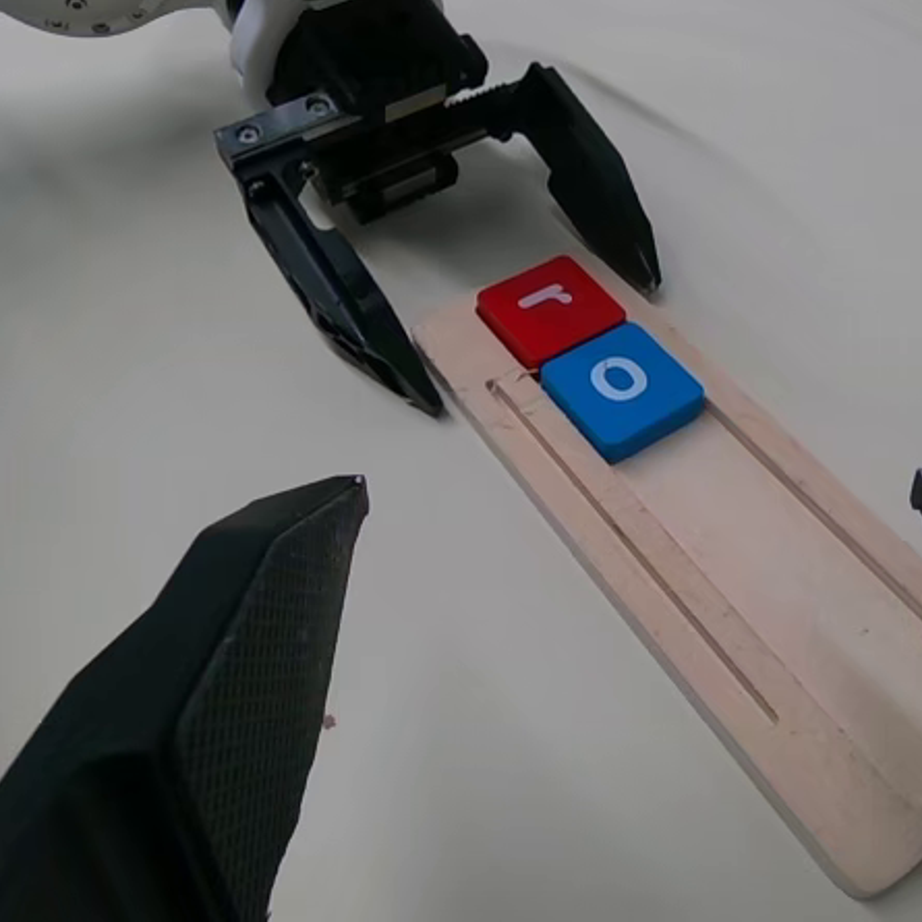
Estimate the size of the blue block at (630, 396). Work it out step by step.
Real size: about 3.3 cm
Edge pixels: (584, 345), (665, 436)
Size in the image = sqrt((665 - 584)^2 + (436 - 345)^2) = 122 px
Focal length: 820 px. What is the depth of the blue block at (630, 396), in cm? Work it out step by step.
Depth = focal length * real size / size in the image = 820 * 3.3 / 122 = 22.2 cm
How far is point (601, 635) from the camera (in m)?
0.182
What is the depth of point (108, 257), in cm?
24.9
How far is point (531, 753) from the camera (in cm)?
16.6
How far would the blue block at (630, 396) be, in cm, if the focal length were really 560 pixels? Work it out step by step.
Depth = focal length * real size / size in the image = 560 * 3.3 / 122 = 15.1 cm
